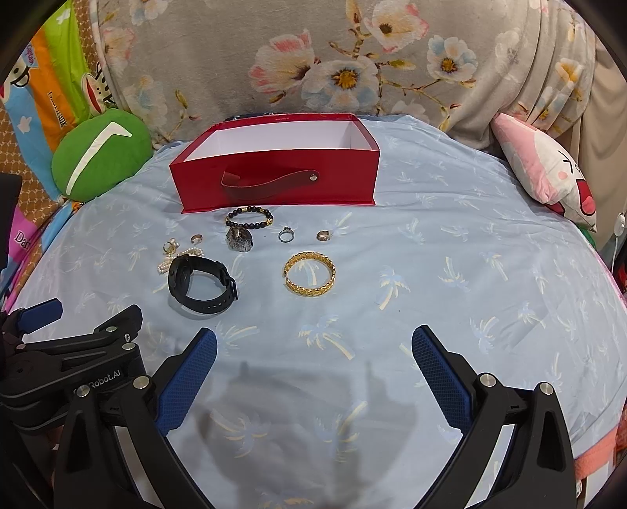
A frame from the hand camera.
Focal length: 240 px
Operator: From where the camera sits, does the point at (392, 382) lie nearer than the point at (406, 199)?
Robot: Yep
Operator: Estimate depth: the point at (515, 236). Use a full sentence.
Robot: The distance between the lens and the point at (515, 236) is 326 millimeters.
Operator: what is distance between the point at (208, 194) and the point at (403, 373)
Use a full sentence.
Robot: The Euclidean distance from the point at (208, 194) to the point at (403, 373) measures 364 millimeters.
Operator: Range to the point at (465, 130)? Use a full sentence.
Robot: Along the camera's viewing axis, the point at (465, 130) is 566 millimeters out.
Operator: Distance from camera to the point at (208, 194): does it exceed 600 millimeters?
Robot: Nope
